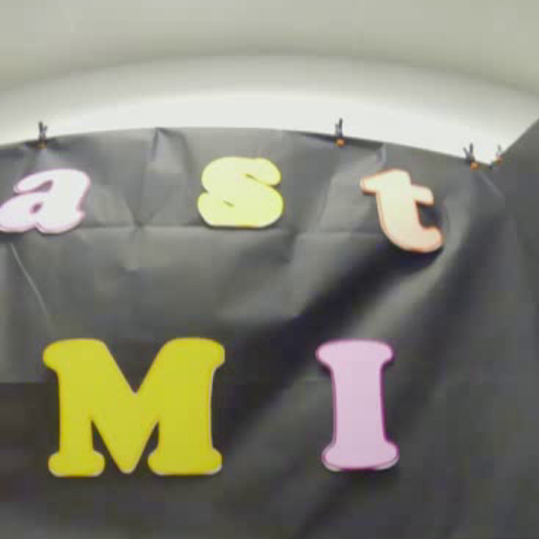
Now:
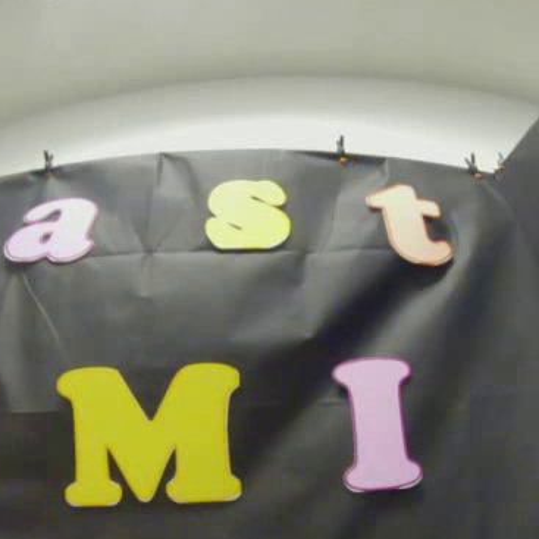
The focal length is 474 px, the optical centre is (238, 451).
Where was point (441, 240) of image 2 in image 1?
[432, 227]
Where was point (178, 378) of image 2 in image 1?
[163, 352]
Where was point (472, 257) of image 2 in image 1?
[461, 246]
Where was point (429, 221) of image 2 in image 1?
[422, 207]
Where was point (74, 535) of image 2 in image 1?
[56, 504]
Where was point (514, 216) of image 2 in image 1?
[507, 207]
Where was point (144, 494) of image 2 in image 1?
[127, 465]
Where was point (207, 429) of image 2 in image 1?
[191, 404]
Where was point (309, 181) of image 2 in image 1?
[304, 161]
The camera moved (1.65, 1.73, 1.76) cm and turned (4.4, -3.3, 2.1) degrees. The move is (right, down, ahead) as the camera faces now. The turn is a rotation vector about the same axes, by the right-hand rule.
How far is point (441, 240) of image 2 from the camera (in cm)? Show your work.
Match in image 1: (432, 227)
Lens distortion: too large to triangulate
Estimated depth ≈ 98.4 cm
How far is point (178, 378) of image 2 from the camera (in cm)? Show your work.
Match in image 1: (163, 352)
Lens distortion: too large to triangulate
Estimated depth ≈ 95.8 cm
